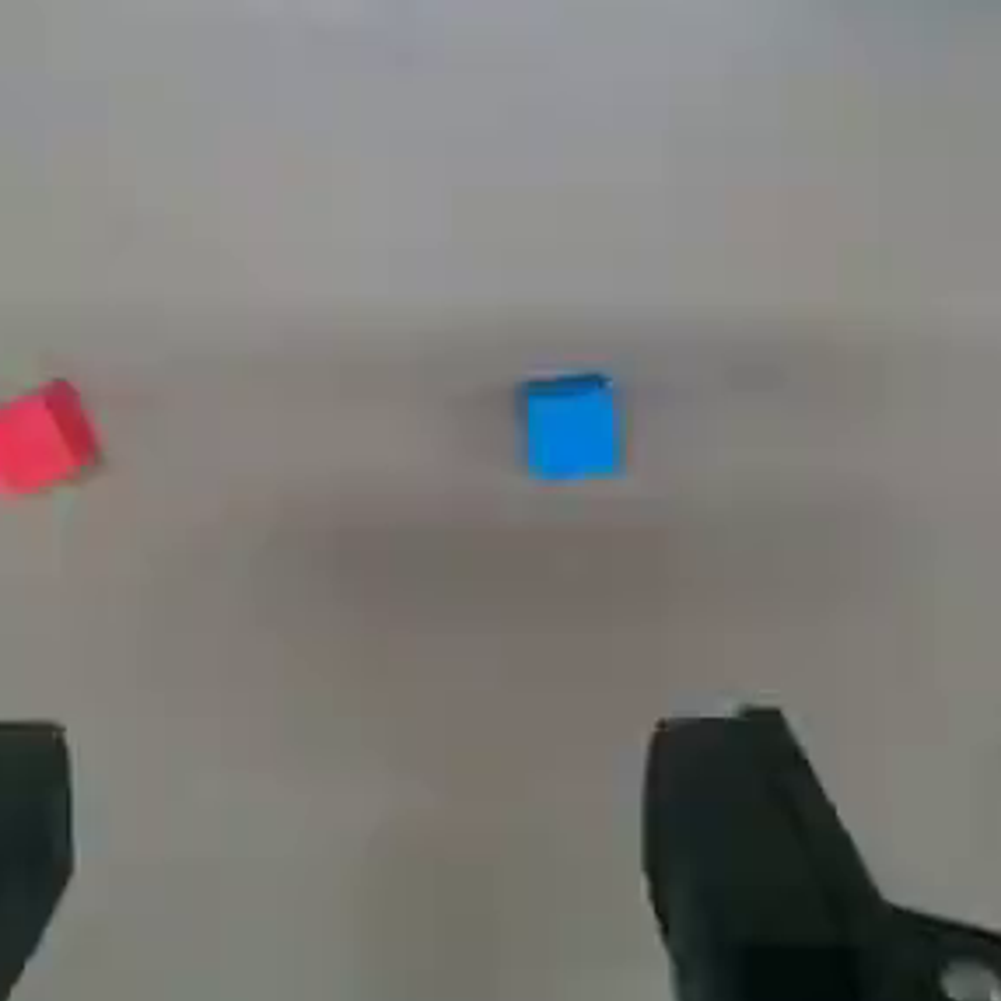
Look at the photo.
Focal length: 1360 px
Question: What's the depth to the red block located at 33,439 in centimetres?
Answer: Relative to the camera, the red block located at 33,439 sits at a depth of 55.6 centimeters.

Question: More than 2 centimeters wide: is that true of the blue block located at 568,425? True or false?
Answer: True

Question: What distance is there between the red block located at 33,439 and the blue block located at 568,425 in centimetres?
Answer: The blue block located at 568,425 lies at a distance from the red block located at 33,439 of about 22.0 centimeters.

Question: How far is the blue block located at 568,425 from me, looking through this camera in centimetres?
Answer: The blue block located at 568,425 lies at roughly 55.3 centimeters from the camera.

